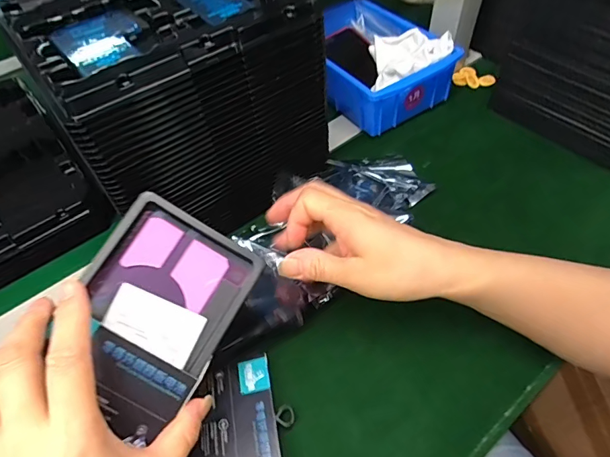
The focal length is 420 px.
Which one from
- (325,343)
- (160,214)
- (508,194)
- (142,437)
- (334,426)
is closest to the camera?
(142,437)

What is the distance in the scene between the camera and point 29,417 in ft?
0.67

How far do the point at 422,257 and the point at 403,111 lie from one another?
0.885 ft

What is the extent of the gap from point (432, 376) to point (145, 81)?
11.67 inches

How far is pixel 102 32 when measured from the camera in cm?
32.8

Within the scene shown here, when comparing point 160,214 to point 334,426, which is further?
point 334,426

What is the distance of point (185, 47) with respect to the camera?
0.29 meters

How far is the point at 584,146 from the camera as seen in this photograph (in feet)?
1.48

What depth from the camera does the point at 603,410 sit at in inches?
18.69

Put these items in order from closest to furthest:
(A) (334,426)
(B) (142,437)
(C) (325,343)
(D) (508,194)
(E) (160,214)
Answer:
(B) (142,437), (E) (160,214), (A) (334,426), (C) (325,343), (D) (508,194)

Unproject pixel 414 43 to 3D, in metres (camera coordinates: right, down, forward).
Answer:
(0.135, -0.229, 0.517)

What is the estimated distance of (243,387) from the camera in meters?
0.31

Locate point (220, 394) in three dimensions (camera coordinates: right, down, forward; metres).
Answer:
(-0.062, 0.122, 0.308)

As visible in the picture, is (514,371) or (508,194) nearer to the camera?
(514,371)

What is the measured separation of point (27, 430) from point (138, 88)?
0.21 m

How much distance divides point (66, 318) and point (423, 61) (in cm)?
42.8

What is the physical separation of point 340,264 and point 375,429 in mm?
126

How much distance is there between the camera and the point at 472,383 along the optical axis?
316 mm

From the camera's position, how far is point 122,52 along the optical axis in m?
0.31

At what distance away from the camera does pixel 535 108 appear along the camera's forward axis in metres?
0.47

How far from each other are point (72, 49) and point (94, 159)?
0.09m

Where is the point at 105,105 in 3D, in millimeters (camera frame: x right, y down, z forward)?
(-131, -81, 277)

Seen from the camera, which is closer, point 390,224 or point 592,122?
point 390,224
